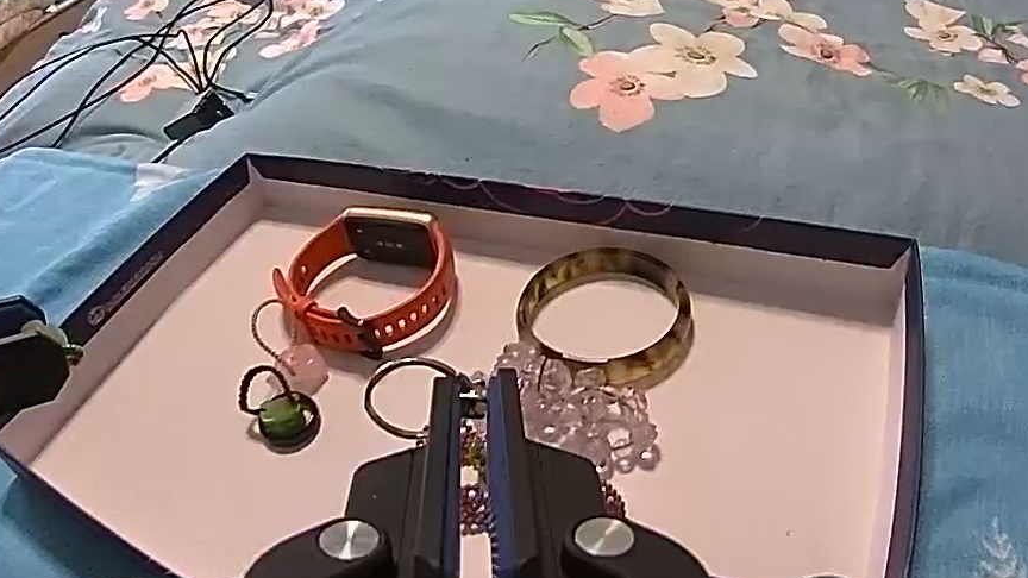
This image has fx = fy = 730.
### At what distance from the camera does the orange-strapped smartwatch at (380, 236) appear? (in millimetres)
approx. 297 millimetres

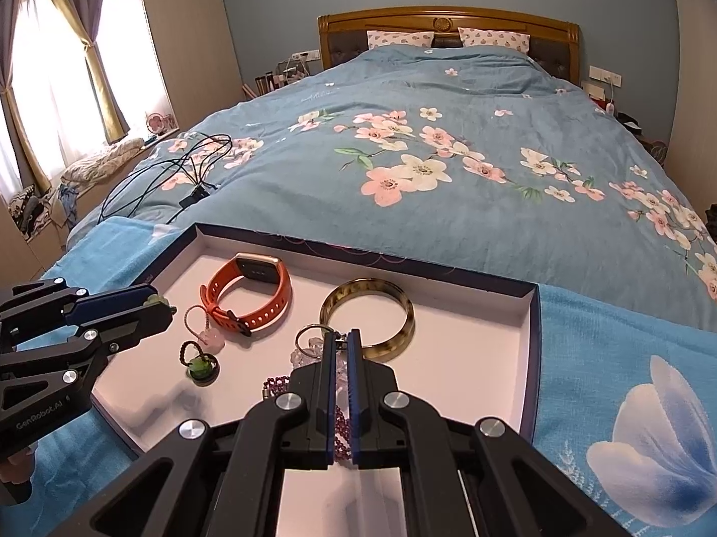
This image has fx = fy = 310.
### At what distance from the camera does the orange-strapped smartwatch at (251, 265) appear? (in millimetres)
approx. 235 millimetres

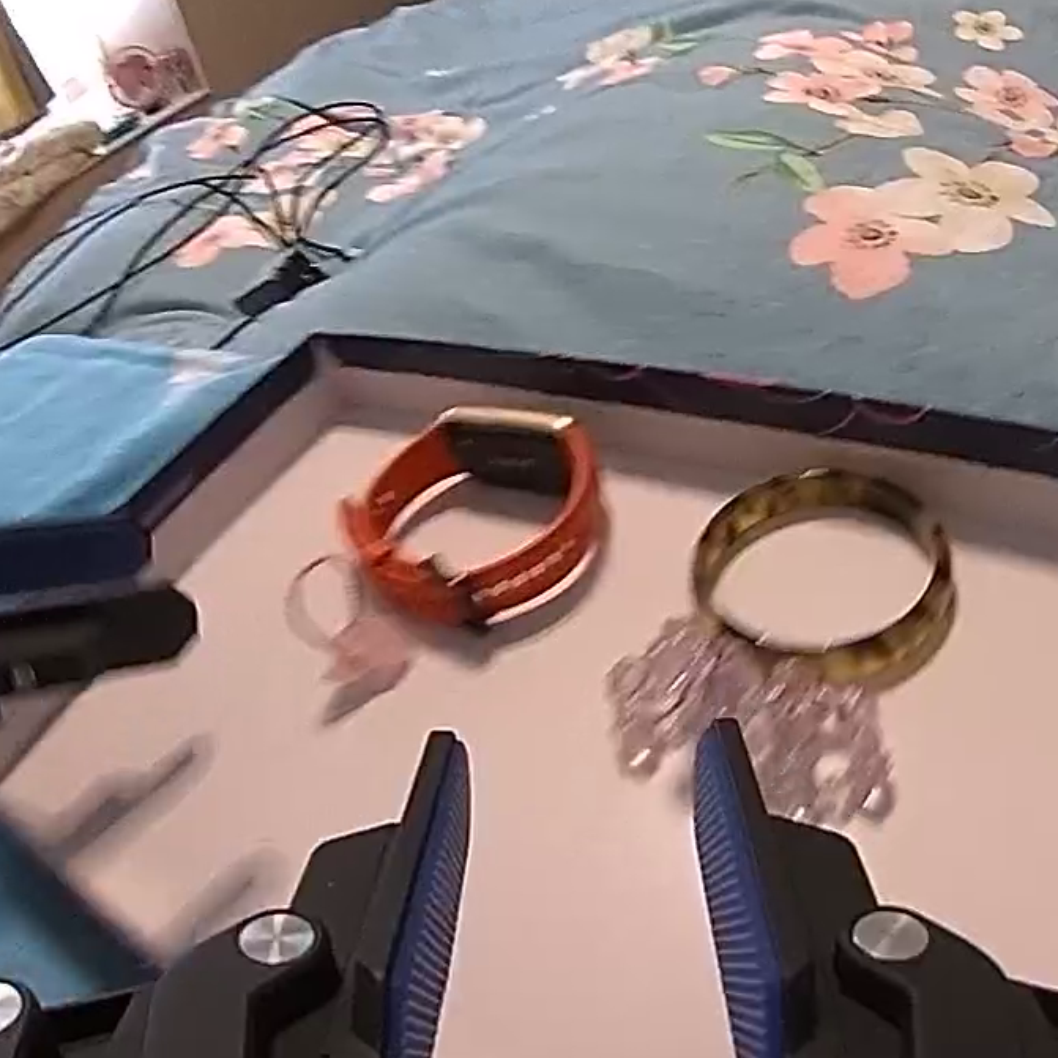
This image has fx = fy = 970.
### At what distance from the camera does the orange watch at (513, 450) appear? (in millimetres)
approx. 266 millimetres

